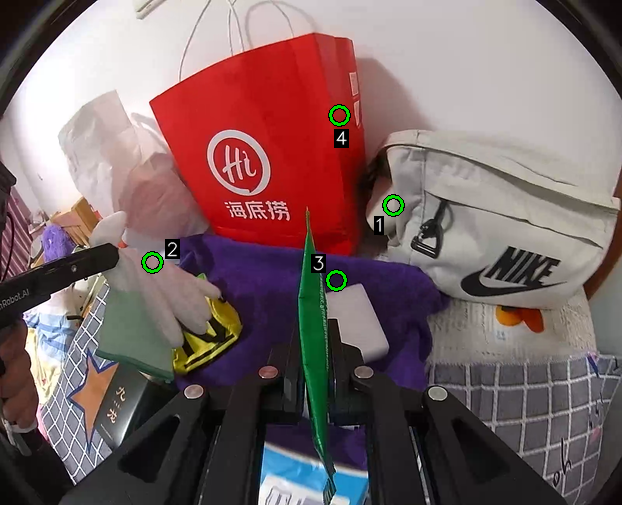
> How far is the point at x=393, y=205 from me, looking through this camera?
roughly 24.8 cm
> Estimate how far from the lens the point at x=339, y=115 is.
roughly 18.8 cm
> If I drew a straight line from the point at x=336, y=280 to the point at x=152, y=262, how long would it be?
roughly 19.7 cm
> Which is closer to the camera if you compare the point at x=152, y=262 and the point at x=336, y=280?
the point at x=152, y=262
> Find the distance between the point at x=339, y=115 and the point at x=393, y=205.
roughly 11.3 cm
